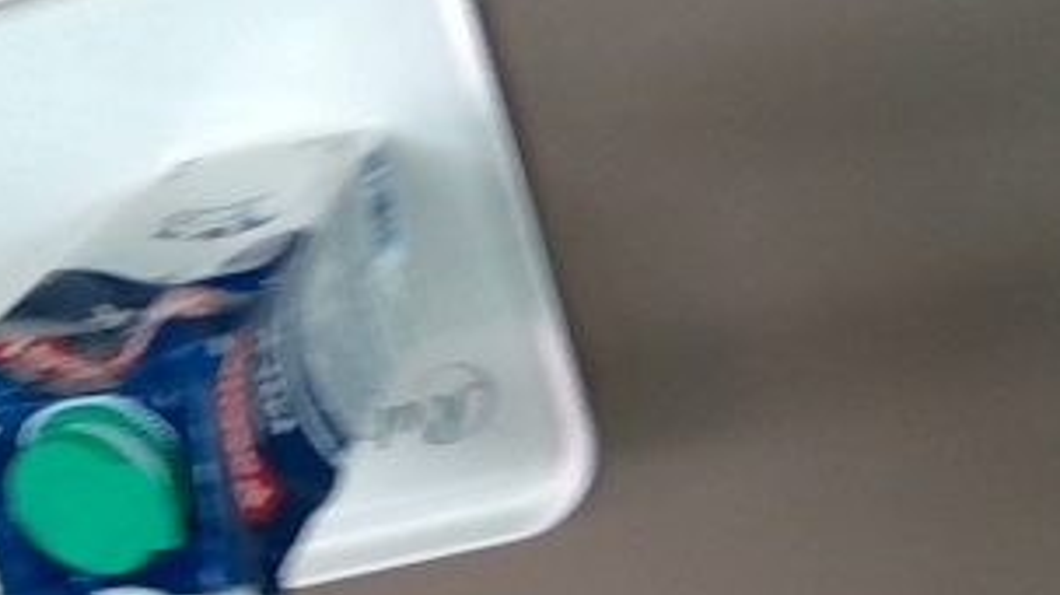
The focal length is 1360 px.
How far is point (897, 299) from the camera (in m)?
0.433
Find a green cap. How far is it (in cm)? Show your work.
Pixel: (96, 474)
Opposite edges: (5, 488), (183, 488)
Span in the image = 183 − 5 = 178 px
Real span ≈ 3.5 cm
Distance from the camera = focal length × real span / span in the image = 1360 × 3.5 / 178 = 26.7 cm
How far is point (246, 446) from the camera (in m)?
0.272
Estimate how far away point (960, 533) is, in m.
0.459
